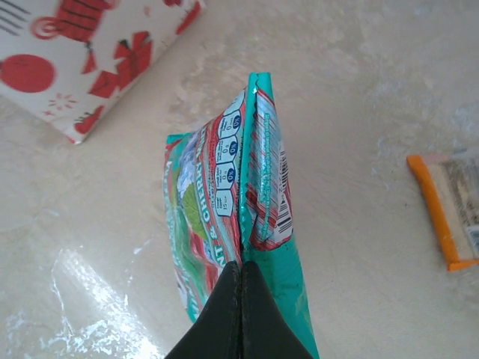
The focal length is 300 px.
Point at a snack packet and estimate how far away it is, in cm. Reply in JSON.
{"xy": [447, 179], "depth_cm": 24.6}
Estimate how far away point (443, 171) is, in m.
0.249
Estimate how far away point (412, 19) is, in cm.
29.9
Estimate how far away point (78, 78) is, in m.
0.243
